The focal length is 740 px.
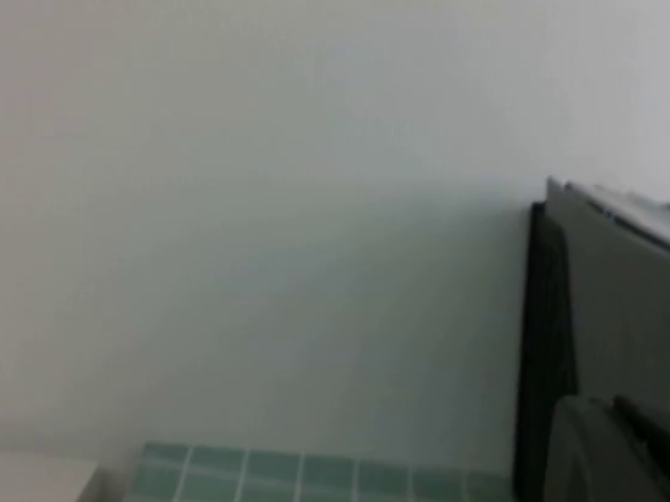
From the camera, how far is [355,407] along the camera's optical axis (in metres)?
0.671

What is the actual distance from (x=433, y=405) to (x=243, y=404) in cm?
17.2

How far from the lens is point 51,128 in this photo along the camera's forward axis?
598mm

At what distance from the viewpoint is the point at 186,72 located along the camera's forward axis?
58.7 cm

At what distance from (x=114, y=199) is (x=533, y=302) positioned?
0.352 m

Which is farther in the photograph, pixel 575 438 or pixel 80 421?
pixel 80 421

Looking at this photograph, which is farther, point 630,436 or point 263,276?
point 263,276

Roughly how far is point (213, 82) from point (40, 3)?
14.2 cm

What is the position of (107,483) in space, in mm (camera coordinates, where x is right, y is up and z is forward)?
(-210, -215, 683)

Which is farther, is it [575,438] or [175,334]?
[175,334]

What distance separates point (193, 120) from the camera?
0.596 m

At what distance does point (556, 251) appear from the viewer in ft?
1.760

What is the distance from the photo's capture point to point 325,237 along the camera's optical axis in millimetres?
624

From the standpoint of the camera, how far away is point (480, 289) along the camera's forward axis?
2.088 ft

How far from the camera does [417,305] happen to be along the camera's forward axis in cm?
64.1

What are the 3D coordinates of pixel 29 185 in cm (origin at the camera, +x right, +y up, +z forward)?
(-25.0, 5.4, 61.0)

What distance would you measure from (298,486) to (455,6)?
417mm

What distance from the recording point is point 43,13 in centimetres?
57.5

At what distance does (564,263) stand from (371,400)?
233 millimetres

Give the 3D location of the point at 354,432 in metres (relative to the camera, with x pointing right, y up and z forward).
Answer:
(0.018, -0.167, 0.679)

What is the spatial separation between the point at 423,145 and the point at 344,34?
10.7cm
